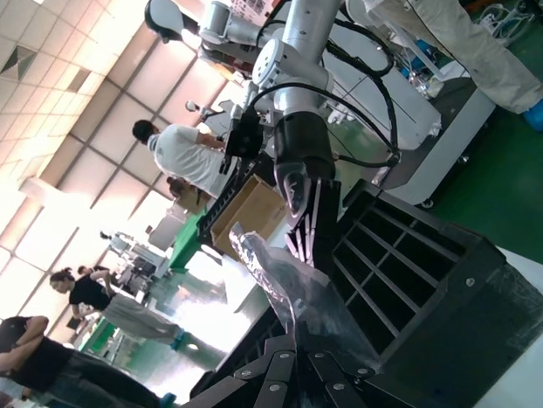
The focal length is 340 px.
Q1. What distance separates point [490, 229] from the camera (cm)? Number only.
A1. 135.8

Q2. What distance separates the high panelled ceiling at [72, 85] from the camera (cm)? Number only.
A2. 574.4

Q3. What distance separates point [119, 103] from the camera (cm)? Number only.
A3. 626.8

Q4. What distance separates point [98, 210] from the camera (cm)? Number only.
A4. 646.1

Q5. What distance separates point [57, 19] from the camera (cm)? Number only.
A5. 441.7

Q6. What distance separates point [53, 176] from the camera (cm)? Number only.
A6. 632.8

